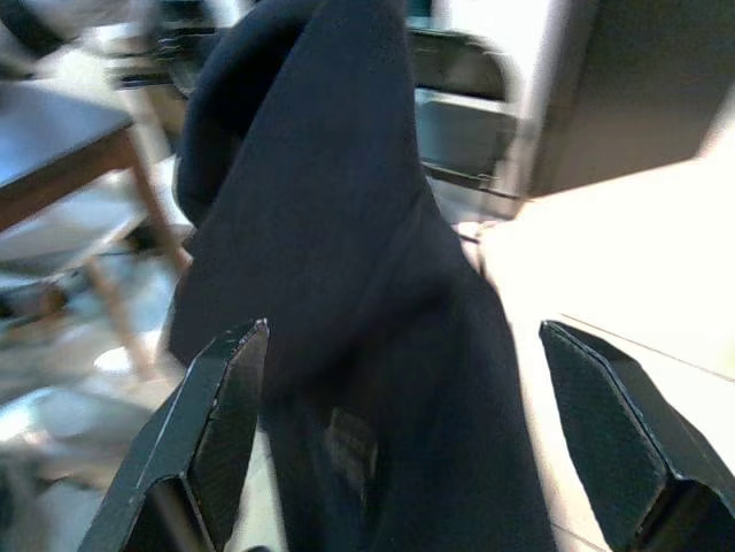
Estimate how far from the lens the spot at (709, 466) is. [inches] Around 2.6 in.
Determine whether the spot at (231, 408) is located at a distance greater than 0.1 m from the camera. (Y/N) N
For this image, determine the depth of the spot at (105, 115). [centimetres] It's 77.9 cm away.
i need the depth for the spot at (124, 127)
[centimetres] That's 76.1 cm.
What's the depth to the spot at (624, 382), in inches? 3.2 in from the camera.
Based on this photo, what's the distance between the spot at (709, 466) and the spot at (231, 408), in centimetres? My estimate is 7.4 cm.
